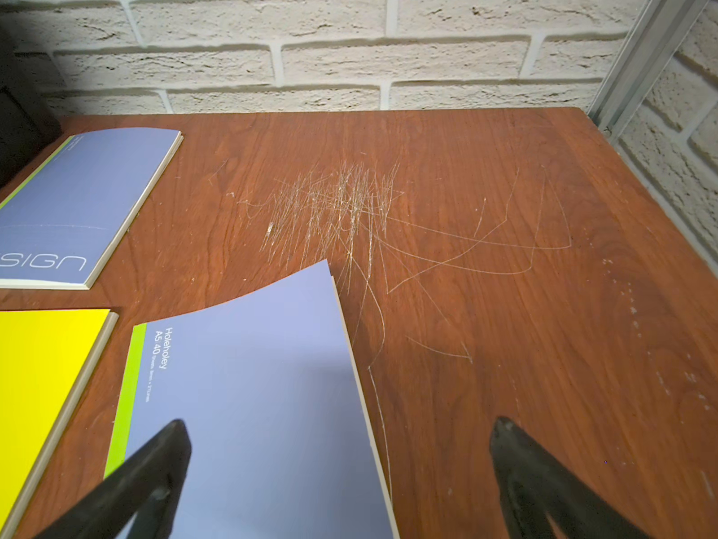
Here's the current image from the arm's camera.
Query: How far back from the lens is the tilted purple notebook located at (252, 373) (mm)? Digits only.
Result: 191
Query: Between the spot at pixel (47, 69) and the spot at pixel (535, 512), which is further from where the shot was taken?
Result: spot at pixel (47, 69)
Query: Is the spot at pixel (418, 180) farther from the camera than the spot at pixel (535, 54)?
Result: No
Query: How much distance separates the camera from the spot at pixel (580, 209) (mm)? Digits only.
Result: 277
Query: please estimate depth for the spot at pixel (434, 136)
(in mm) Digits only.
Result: 351
